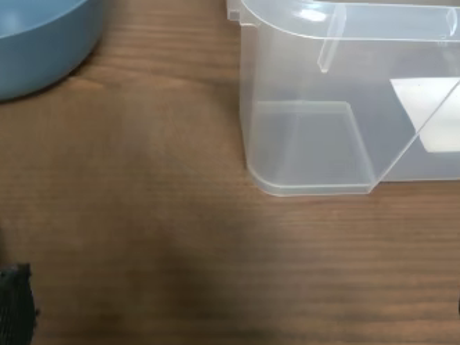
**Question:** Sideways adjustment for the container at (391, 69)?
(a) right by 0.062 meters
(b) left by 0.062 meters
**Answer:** (a) right by 0.062 meters

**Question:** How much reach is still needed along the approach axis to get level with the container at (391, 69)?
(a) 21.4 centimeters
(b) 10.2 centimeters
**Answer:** (b) 10.2 centimeters

